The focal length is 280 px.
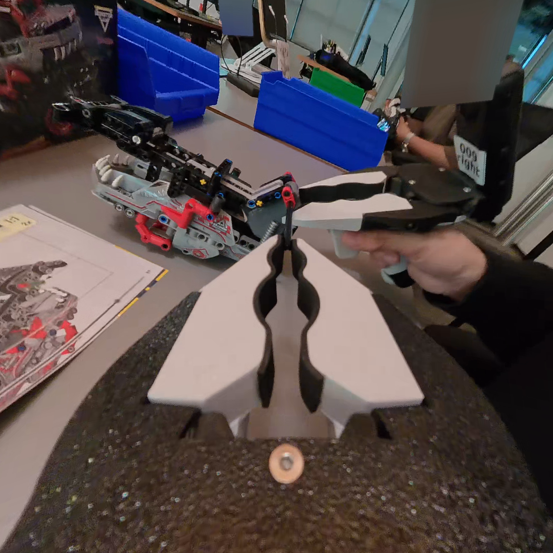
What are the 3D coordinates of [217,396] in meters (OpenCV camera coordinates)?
(-0.013, 0.027, 0.066)

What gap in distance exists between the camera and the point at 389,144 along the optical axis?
1060 millimetres

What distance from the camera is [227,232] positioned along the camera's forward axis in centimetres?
23.4

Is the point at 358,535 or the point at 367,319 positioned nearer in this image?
the point at 358,535

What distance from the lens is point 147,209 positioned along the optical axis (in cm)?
23.0

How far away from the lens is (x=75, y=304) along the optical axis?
0.632ft

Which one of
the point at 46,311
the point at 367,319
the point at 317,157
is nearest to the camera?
the point at 367,319

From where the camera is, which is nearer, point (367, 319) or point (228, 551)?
point (228, 551)

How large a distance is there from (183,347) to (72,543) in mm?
40

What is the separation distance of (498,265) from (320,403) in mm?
246

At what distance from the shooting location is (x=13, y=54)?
0.239 meters

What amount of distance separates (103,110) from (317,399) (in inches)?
9.20

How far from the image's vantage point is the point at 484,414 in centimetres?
6.0

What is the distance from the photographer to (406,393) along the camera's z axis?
0.065m

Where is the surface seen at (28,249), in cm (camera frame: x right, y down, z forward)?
(-17.6, -2.0, 21.1)

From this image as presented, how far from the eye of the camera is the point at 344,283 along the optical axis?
0.101 meters

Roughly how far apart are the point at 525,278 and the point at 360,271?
0.499ft

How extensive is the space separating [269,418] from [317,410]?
3.5 cm

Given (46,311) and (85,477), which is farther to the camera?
(46,311)

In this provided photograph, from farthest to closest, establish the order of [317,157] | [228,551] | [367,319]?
[317,157]
[367,319]
[228,551]

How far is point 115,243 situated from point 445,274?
0.281 meters

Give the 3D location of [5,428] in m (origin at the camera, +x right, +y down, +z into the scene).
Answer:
(-0.125, 0.070, 0.139)

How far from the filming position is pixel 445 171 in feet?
0.807
